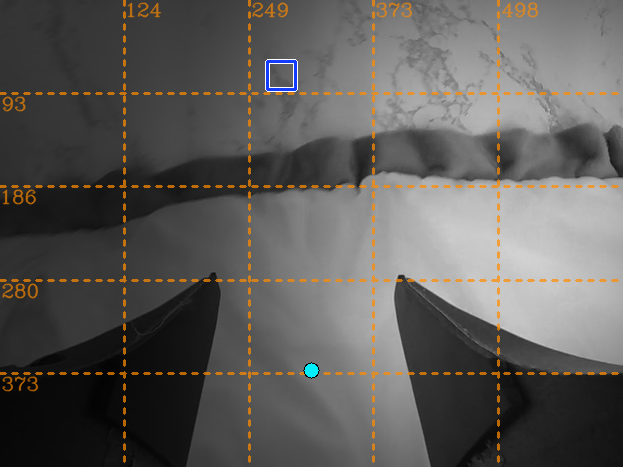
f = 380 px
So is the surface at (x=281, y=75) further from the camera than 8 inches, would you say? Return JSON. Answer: {"value": true}
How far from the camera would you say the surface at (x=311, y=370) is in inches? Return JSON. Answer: {"value_in": 10.6}
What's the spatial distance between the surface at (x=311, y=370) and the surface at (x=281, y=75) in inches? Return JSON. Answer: {"value_in": 8.3}
